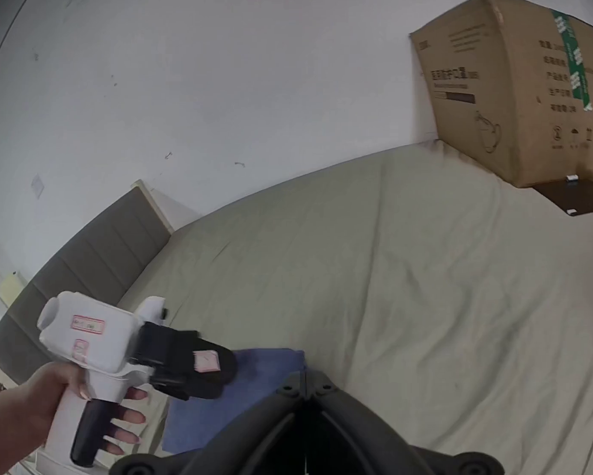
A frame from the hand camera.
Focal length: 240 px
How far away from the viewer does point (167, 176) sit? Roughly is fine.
121 cm, roughly.
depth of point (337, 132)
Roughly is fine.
103 cm, roughly.
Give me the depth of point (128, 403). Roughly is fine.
That's 35 cm.
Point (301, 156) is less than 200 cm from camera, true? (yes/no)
yes
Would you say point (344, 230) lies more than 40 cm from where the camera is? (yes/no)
yes
